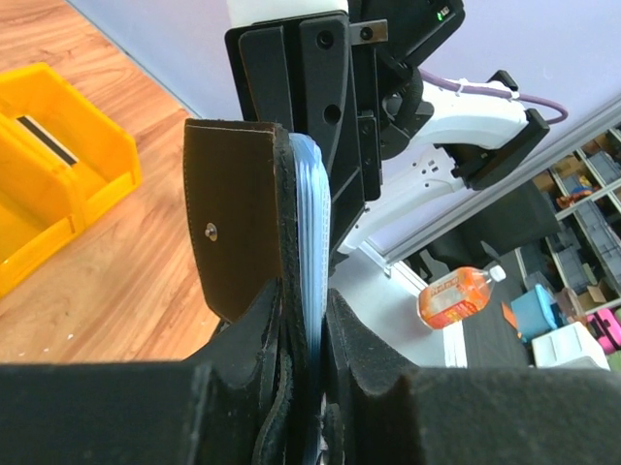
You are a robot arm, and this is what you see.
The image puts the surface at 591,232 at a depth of 4533 millimetres.
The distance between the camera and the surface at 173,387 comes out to 33 millimetres.
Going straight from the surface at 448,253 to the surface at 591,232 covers 3096 millimetres.
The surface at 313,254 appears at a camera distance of 121 millimetres.
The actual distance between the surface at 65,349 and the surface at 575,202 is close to 5589 millimetres.
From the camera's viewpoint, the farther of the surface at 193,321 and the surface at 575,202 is the surface at 575,202.
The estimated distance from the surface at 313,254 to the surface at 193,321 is 470 millimetres.
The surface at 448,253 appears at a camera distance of 2426 millimetres.
